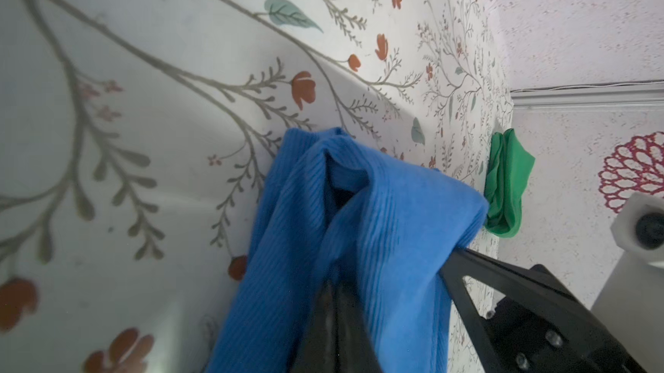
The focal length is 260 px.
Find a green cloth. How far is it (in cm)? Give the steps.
Position in the image: (511, 162)
Endpoints: (500, 236), (515, 135)
Span in pixels = √((515 - 500)² + (236 - 135)²) = 102 px
True span ≈ 16.2 cm
Depth = focal length × true span / span in pixels = 260 × 16.2 / 102 = 41.3 cm
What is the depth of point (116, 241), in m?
0.070
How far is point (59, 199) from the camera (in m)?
0.062
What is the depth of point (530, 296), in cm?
13.7
